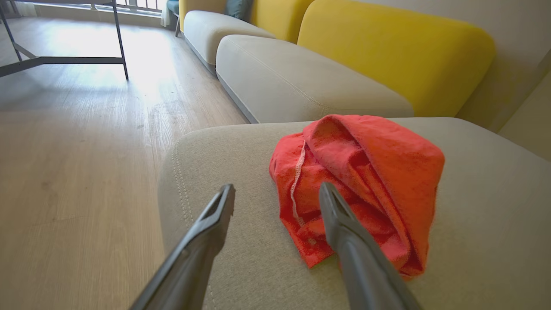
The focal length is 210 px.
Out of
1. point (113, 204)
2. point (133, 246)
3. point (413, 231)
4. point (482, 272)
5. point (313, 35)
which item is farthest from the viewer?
point (313, 35)

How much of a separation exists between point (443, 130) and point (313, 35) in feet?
3.556

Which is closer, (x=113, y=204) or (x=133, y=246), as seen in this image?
(x=133, y=246)

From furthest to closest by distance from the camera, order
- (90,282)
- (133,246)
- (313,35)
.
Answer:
(313,35), (133,246), (90,282)

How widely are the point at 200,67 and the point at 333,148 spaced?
175.3 cm

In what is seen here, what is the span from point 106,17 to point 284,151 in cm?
331.4

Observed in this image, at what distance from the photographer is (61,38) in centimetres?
167.1

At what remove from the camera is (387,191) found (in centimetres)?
16.9

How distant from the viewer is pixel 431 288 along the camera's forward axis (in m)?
0.187

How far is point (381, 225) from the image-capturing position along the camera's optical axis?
175 mm

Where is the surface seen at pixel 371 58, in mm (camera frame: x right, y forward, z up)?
(460, 1008, 453)

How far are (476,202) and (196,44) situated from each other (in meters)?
1.949

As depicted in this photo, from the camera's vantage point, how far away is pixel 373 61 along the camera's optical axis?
99.7cm

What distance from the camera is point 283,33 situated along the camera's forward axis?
1605 mm

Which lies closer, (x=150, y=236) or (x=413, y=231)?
(x=413, y=231)

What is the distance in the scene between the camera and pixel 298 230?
8.03 inches

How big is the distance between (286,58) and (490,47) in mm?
755

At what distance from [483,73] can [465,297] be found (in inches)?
38.20

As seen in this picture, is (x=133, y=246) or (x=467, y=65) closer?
(x=133, y=246)

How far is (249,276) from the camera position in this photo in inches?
7.21

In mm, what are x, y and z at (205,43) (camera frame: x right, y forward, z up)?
(-494, 1501, 782)

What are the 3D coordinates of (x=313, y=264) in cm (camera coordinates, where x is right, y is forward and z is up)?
(3.3, 18.6, -9.7)

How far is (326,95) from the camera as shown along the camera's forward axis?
644mm
